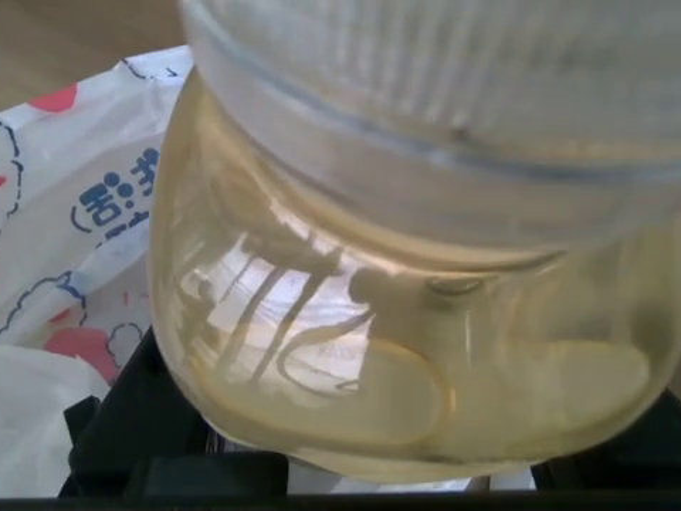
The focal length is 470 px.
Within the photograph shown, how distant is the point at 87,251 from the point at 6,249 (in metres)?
0.040

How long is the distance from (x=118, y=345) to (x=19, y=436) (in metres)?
0.063

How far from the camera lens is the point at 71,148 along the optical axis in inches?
9.64

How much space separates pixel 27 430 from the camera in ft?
0.702

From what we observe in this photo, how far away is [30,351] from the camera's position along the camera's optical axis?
0.224 m

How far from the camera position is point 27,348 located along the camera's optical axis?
22.5 cm

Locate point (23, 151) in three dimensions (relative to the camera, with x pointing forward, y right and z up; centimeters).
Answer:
(22.9, -16.3, 5.4)

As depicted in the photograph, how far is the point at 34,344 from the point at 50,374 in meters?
0.038

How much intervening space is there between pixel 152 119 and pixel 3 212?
3.66 inches

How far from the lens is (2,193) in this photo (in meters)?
0.225

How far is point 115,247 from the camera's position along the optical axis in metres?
0.268

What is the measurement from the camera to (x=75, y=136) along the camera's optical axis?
244 millimetres

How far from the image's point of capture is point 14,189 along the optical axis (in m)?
0.231

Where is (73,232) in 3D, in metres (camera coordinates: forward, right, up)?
(0.260, -0.155, 0.014)

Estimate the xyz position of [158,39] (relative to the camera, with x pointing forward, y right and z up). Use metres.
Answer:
(0.416, -0.168, 0.199)

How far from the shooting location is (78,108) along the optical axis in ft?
0.785
